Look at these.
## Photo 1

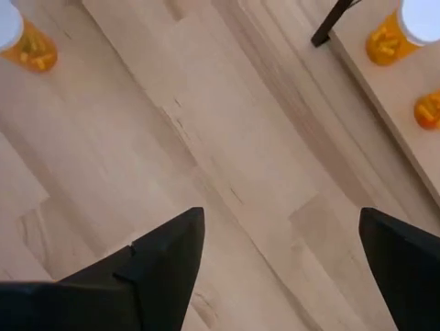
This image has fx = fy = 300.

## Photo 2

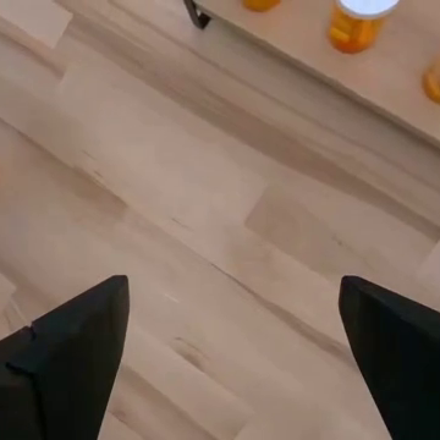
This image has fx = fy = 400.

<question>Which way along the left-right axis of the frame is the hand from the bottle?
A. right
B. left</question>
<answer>B</answer>
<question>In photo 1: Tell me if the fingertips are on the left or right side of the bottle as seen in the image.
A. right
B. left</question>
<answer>A</answer>
